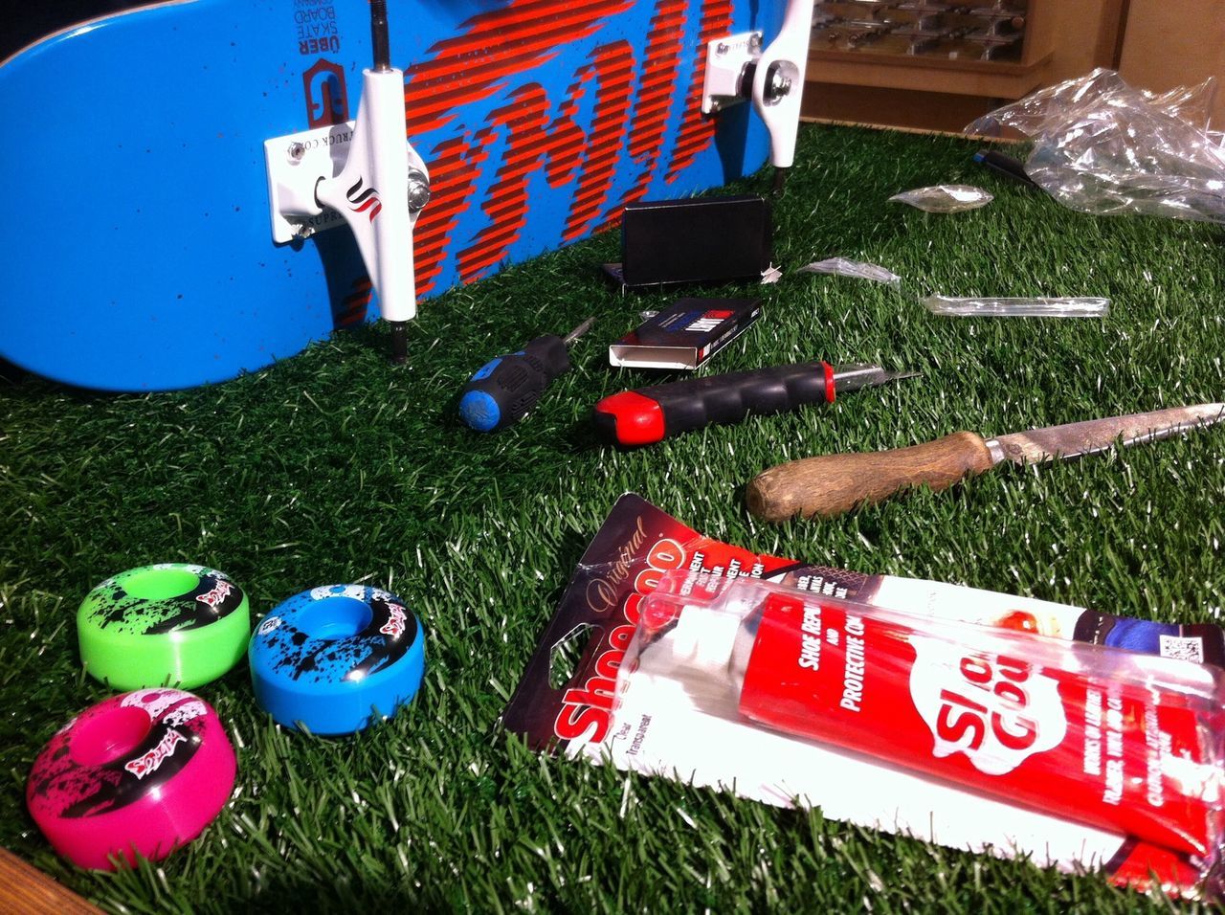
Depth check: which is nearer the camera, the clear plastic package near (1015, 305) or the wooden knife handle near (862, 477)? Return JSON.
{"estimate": "wooden knife handle"}
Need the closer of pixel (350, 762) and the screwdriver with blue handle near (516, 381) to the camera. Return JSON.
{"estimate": "pixel (350, 762)"}
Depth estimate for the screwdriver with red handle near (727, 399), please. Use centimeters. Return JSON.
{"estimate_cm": 77.1}
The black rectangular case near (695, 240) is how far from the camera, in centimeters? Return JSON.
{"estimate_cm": 95.0}
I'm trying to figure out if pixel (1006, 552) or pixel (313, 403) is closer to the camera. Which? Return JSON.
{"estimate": "pixel (1006, 552)"}
